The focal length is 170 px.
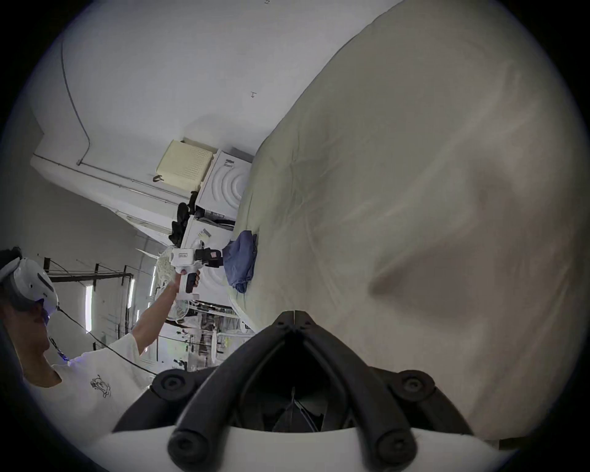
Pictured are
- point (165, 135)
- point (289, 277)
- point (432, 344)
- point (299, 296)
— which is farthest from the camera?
point (165, 135)

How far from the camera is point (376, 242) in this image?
0.17m

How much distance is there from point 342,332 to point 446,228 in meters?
0.15

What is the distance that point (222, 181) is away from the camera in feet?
4.23

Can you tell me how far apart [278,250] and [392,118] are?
32.7 centimetres

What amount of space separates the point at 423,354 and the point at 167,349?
6.57m

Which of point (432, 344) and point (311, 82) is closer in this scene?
point (432, 344)

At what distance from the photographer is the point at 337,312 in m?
0.19

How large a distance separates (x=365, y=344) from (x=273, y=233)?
342 millimetres

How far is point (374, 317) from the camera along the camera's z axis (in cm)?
14.3

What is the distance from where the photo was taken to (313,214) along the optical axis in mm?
292

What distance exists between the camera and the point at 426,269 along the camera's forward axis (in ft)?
0.37

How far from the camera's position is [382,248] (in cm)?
16.0

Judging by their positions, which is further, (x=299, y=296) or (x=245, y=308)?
(x=245, y=308)

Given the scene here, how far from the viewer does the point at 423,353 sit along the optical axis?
0.294ft

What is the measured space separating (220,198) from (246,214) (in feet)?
1.84

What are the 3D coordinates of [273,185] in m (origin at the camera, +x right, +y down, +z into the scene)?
(-0.069, -0.165, 0.553)

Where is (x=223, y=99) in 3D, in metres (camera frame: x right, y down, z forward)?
(-0.513, -0.977, 0.924)

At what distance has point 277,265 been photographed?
36.9 cm

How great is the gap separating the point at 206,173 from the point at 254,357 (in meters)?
1.64

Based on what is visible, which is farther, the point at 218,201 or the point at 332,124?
the point at 218,201

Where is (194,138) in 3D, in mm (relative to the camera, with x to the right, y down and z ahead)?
(-956, -933, 1321)

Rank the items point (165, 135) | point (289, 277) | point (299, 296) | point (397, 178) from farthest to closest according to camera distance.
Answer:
1. point (165, 135)
2. point (289, 277)
3. point (299, 296)
4. point (397, 178)
